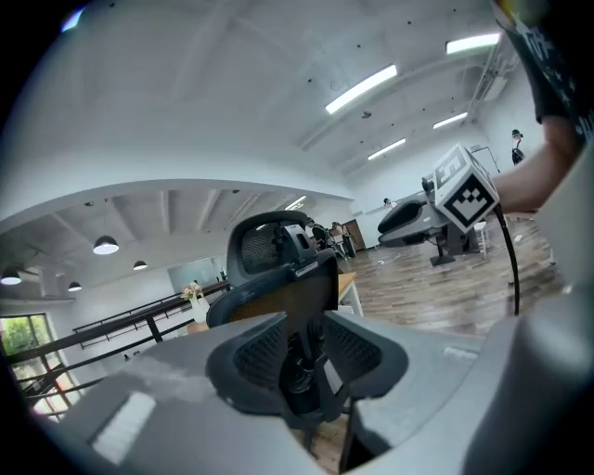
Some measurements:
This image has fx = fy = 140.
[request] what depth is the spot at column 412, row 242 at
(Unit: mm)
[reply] 169 millimetres or so.
